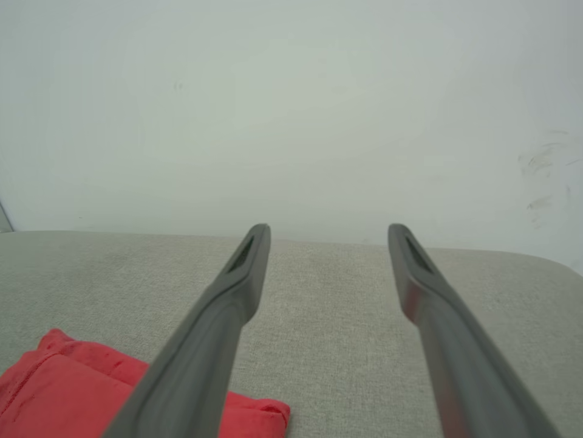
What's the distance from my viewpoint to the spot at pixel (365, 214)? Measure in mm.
656
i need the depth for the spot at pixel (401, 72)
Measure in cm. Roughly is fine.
53
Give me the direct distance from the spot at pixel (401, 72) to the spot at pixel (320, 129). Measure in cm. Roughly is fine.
19
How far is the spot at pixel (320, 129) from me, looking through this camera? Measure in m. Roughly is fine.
0.61
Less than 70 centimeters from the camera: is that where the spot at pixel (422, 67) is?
yes
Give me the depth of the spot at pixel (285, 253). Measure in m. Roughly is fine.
0.47
